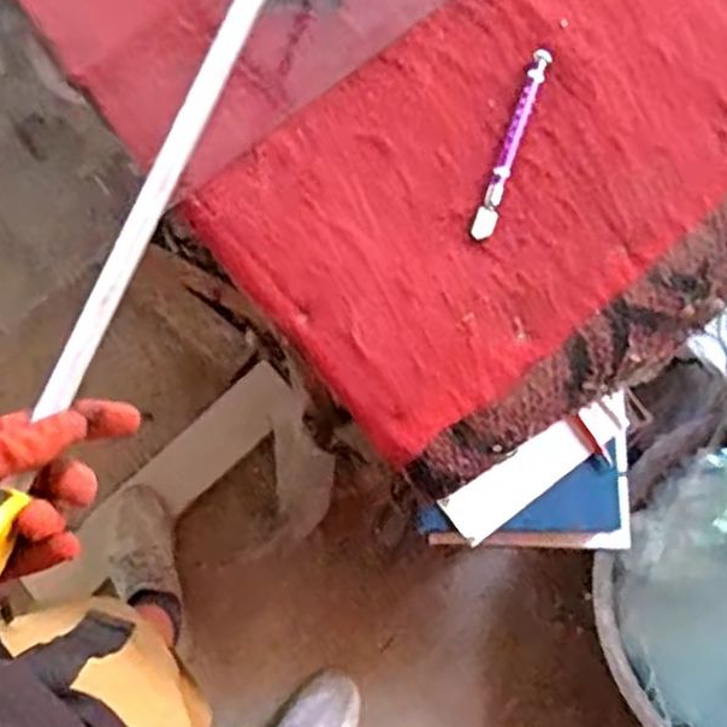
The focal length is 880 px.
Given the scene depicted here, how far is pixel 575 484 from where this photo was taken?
1118 millimetres

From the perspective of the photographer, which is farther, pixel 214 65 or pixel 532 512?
pixel 532 512

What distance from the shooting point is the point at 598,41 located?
28.95 inches

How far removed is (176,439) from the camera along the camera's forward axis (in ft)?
4.865

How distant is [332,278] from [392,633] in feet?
2.908

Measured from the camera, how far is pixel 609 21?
740 mm

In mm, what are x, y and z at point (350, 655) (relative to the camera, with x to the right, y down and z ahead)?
(-20, 463, 1396)

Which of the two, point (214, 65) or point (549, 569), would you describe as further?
point (549, 569)

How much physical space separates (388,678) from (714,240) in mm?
958

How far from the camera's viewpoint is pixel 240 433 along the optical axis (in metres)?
1.466

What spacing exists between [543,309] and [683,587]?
0.795m

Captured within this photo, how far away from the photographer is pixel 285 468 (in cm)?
145.0

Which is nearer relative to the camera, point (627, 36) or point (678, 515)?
point (627, 36)

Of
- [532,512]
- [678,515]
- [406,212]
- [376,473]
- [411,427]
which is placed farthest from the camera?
[376,473]

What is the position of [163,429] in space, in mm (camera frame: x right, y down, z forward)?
(-350, 115, 1538)

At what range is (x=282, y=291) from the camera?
673mm

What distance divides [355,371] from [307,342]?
0.044m

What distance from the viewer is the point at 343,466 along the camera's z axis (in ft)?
4.727

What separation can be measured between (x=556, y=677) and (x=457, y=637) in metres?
0.162

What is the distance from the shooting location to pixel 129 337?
62.70 inches

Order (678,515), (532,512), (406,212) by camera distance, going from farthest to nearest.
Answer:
(678,515)
(532,512)
(406,212)

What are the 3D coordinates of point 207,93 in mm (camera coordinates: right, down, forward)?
(-113, -196, 644)

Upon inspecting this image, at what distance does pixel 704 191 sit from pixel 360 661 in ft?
3.178
